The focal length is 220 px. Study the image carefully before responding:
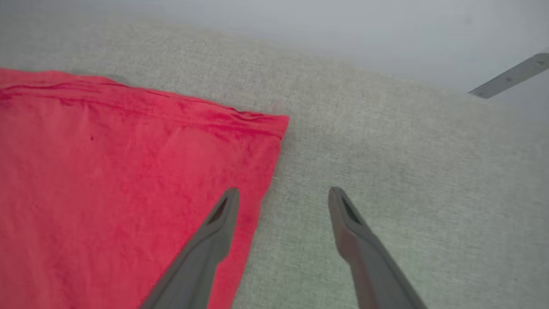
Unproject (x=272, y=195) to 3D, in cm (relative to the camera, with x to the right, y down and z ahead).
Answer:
(-0.1, 3.4, 18.5)

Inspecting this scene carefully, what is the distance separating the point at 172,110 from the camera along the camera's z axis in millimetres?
189

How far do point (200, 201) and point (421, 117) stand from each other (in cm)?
20.9

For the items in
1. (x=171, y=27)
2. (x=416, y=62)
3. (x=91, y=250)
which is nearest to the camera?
(x=91, y=250)

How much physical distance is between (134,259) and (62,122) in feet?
0.45

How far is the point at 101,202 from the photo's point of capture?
0.17 meters

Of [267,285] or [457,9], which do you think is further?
[457,9]

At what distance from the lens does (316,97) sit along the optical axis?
0.21 meters

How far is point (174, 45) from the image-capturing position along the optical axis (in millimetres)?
218

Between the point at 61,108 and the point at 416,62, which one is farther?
the point at 416,62

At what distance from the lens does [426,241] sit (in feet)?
0.61

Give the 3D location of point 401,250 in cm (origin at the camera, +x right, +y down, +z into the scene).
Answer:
(10.7, 8.1, 18.1)

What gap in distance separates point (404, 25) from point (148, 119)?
313 millimetres

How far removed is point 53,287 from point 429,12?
0.44 meters

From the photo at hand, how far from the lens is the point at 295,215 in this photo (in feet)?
0.60

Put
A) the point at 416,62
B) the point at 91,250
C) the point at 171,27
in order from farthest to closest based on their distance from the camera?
the point at 416,62 > the point at 171,27 > the point at 91,250

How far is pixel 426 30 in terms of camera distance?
0.895ft

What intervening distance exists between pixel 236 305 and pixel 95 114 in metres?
0.20

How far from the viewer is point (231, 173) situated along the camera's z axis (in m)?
0.19

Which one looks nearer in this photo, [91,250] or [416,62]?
[91,250]

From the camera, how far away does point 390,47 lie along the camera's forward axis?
1.019 ft

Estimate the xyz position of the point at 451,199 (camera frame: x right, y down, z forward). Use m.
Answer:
(0.158, 0.040, 0.192)

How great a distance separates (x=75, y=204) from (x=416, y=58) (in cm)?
43.7
